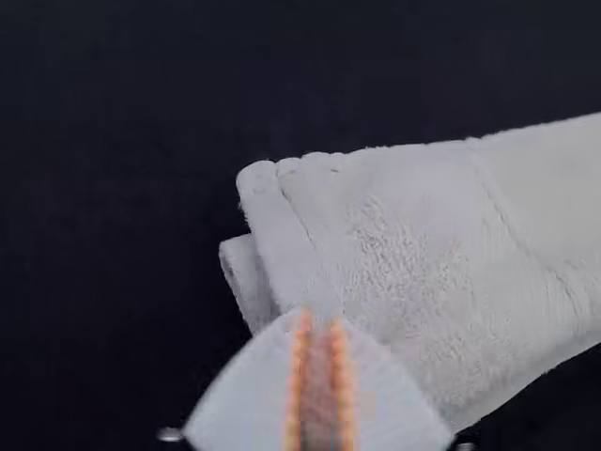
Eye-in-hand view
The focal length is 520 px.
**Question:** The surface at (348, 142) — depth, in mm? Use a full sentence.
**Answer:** The estimated depth of the surface at (348, 142) from the camera is 202 mm.

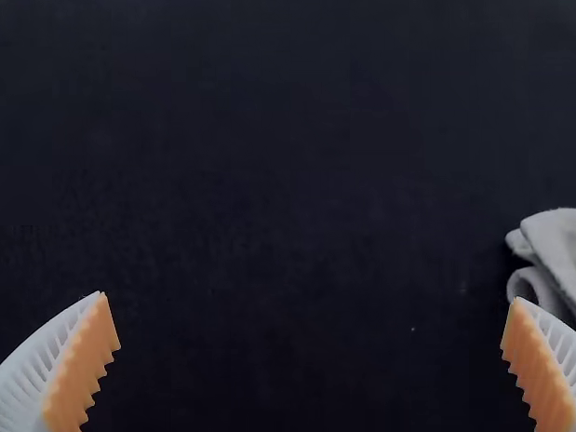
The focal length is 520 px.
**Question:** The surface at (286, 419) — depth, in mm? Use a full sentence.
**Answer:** The estimated depth of the surface at (286, 419) from the camera is 184 mm.

